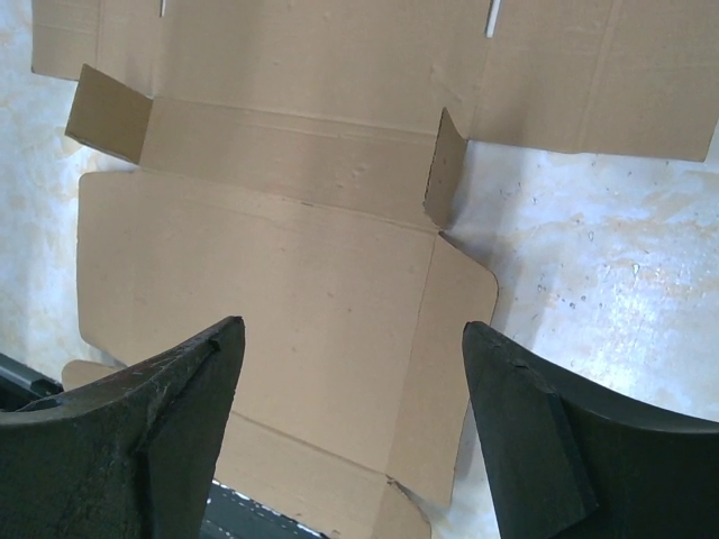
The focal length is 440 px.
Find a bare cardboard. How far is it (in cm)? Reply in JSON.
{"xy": [281, 219], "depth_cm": 32.6}
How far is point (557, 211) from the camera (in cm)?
25.9
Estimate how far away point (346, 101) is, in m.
0.298
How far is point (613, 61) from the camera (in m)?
0.240
